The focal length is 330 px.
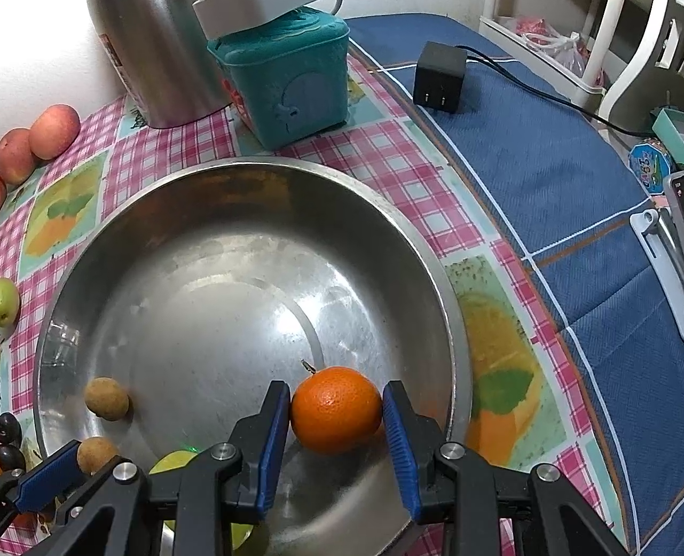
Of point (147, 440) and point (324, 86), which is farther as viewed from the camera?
point (324, 86)

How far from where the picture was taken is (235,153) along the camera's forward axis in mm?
226

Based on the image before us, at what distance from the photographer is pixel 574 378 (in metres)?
0.139

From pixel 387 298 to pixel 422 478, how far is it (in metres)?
0.097

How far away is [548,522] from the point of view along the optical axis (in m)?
0.044

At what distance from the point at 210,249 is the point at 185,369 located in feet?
0.238

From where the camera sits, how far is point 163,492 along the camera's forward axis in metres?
0.058

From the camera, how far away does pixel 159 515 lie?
55 mm

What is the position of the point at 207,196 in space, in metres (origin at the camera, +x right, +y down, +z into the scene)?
(-0.079, -0.050, 0.179)

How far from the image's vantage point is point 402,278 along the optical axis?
147 mm

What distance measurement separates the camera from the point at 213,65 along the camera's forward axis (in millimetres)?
223

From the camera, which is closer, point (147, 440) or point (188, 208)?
point (147, 440)

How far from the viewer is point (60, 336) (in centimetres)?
14.2

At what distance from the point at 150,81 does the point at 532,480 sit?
1.112ft

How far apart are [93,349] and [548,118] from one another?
405 mm

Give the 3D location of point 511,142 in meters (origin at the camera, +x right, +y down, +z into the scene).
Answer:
(0.133, -0.109, 0.218)

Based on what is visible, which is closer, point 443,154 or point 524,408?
point 524,408

